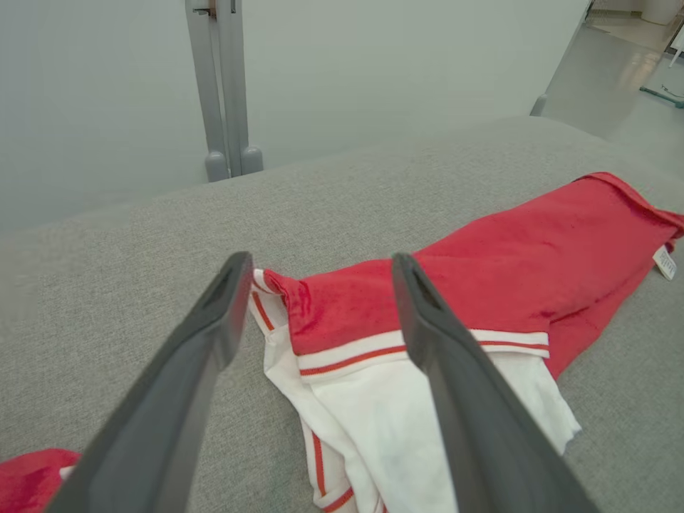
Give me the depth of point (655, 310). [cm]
31.3 cm from the camera.
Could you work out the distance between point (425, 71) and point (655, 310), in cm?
They're about 65.7 cm apart.
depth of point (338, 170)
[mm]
Roughly 416 mm from the viewpoint.
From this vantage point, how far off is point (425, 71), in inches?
Somewhere near 30.6 in.
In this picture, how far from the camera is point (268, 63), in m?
I'd estimate 0.577 m.
